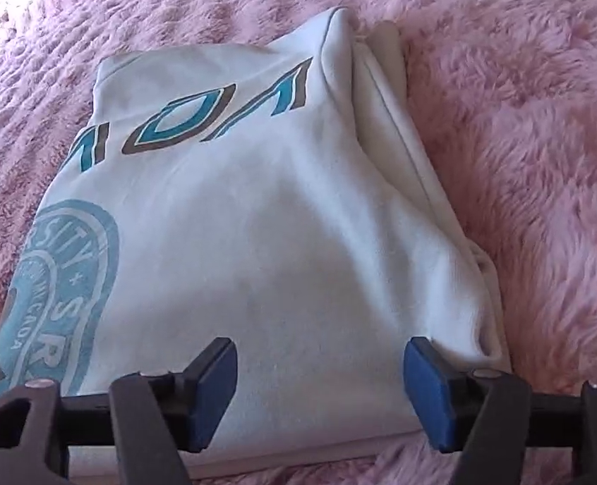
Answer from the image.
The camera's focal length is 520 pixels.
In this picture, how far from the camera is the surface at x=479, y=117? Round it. 0.21 m
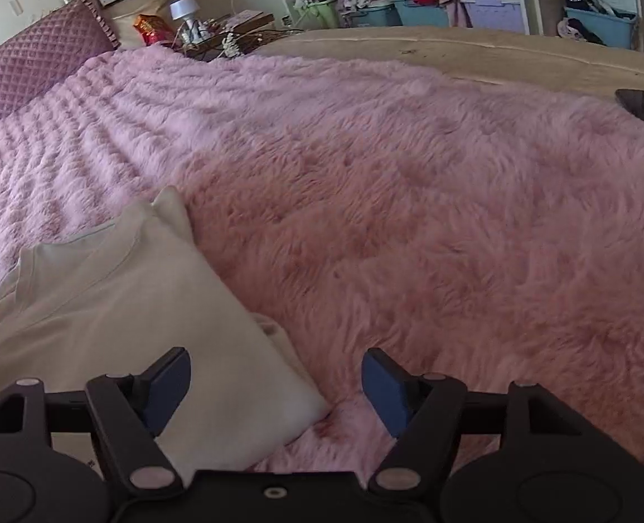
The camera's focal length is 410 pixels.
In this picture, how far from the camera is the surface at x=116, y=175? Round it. 0.48 m
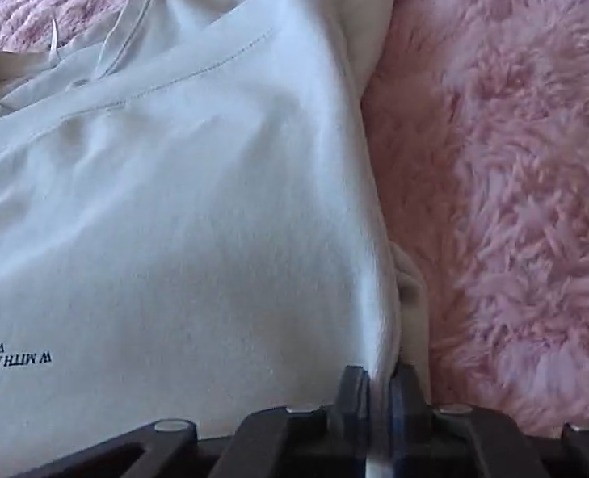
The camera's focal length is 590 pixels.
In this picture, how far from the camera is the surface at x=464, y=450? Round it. 0.09 m
